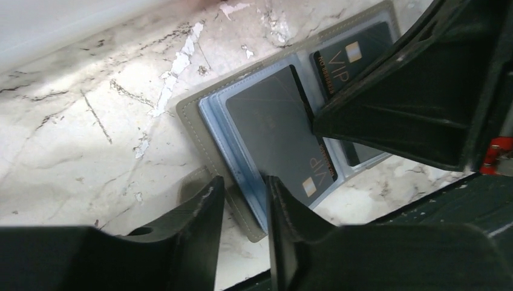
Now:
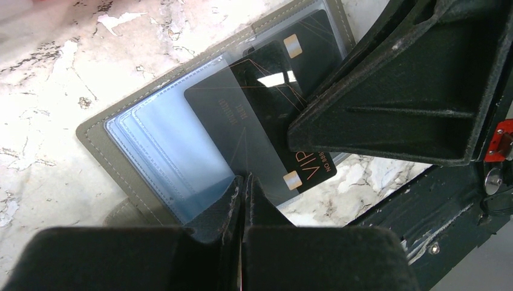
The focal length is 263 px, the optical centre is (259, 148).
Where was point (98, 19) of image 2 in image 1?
[220, 7]
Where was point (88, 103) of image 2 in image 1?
[204, 71]
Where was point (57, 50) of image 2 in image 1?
[189, 28]
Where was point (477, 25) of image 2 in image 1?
moved
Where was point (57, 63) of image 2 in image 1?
[188, 38]
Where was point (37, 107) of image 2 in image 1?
[171, 70]
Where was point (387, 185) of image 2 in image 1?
[442, 177]
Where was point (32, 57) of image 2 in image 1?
[173, 33]
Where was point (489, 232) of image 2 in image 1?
out of view
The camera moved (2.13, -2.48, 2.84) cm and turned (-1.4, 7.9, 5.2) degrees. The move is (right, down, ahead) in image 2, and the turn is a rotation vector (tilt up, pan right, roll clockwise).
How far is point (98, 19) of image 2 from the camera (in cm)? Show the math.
In image 1: (220, 7)
Lens distortion: small
Without the rotation = (220, 7) rotated by (1.4, -7.9, -5.2) degrees = (167, 0)
Parallax in x = 167 - 98 = 69 px
Pixels from centre = 167 - 259 = -92 px
Depth = (focal length * move right - pixels from centre * move ahead) / parallax = (263 * 2.13 - (-92) * 2.84) / 69 = (560.19 - (-261.28)) / 69 = 821.47 / 69 = 11.9 cm
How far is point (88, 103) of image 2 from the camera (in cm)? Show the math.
In image 1: (204, 71)
Lens distortion: small
Without the rotation = (204, 71) rotated by (1.4, -7.9, -5.2) degrees = (157, 68)
Parallax in x = 157 - 88 = 69 px
Pixels from centre = 157 - 259 = -102 px
Depth = (focal length * move right - pixels from centre * move ahead) / parallax = (263 * 2.13 - (-102) * 2.84) / 69 = (560.19 - (-289.68)) / 69 = 849.87 / 69 = 12.3 cm
